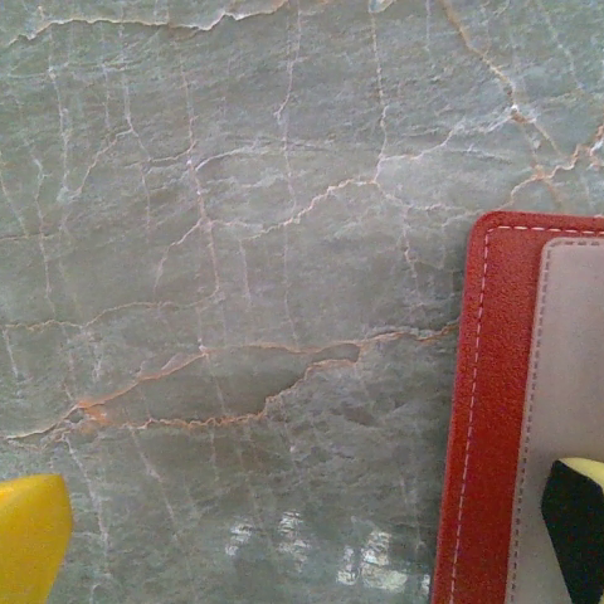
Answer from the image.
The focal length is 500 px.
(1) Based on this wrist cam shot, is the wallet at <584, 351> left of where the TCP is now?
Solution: No
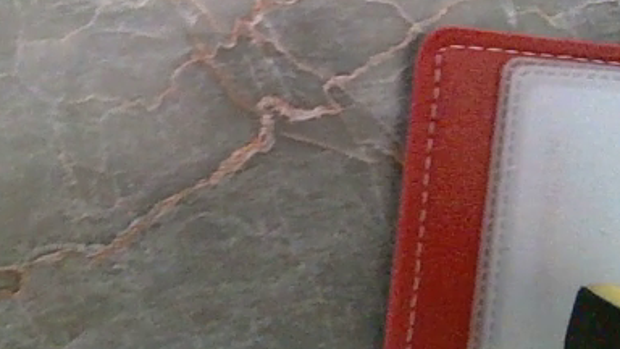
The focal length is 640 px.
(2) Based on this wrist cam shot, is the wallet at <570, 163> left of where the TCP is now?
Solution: No
